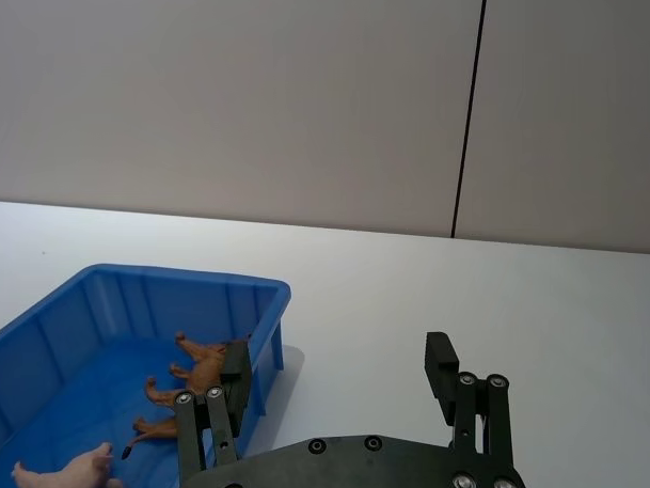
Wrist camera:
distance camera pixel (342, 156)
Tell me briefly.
The camera depth at pixel (342, 156) is 54.0 centimetres.
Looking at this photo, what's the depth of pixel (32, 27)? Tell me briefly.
Pixel (32, 27) sits 54.1 centimetres from the camera.
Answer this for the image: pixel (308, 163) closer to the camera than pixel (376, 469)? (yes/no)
no
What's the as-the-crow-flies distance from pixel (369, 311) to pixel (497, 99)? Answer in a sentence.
A string stretched from pixel (369, 311) to pixel (497, 99) would measure 27.9 centimetres.
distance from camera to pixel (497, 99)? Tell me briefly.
The camera sees pixel (497, 99) at a depth of 46.9 centimetres.
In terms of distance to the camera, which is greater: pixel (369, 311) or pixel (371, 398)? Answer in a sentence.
Checking pixel (369, 311) against pixel (371, 398), the farther from the camera turns out to be pixel (369, 311).
